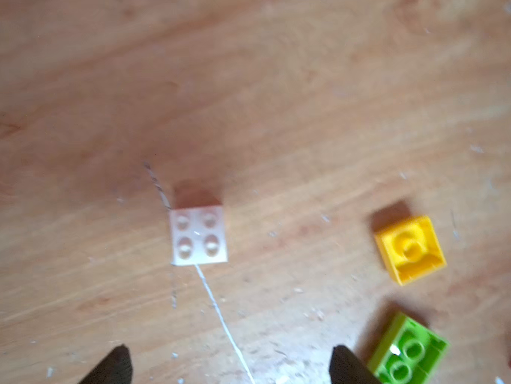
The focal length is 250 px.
> Would swinging the camera left bring the small yellow lego brick seen at (x=409, y=245) closer to the middle of the image?
no
> To push the small yellow lego brick seen at (x=409, y=245) off the farther of the photo's left and right edges, which side of it do I poke, left or right?
right
